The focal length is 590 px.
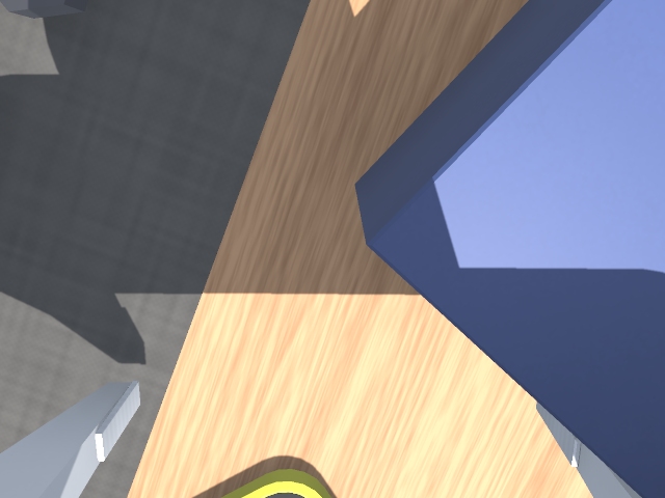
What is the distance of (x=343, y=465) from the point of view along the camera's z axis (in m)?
0.152

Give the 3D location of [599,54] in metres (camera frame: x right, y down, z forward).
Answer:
(0.032, -0.023, 0.071)

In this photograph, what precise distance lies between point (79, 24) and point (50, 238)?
0.048 meters

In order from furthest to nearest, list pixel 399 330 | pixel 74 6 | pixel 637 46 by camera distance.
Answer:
1. pixel 399 330
2. pixel 74 6
3. pixel 637 46

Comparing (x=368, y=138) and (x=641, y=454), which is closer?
(x=641, y=454)

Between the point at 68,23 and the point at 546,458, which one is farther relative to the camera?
the point at 546,458

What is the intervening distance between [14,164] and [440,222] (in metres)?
0.104

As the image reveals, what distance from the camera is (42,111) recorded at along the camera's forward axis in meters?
0.131

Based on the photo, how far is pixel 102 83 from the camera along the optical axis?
0.129 m

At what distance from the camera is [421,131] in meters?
0.111

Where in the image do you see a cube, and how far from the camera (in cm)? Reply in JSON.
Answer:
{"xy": [548, 218], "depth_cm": 7.6}

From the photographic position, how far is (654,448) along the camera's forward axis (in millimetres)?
84

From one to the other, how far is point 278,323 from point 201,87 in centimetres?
5.7

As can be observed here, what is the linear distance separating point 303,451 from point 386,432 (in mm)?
22

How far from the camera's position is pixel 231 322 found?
0.469 ft

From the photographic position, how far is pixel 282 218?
136 millimetres

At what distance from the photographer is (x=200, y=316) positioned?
14.3 cm

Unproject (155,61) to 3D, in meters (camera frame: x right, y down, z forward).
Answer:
(-0.038, -0.041, 0.128)
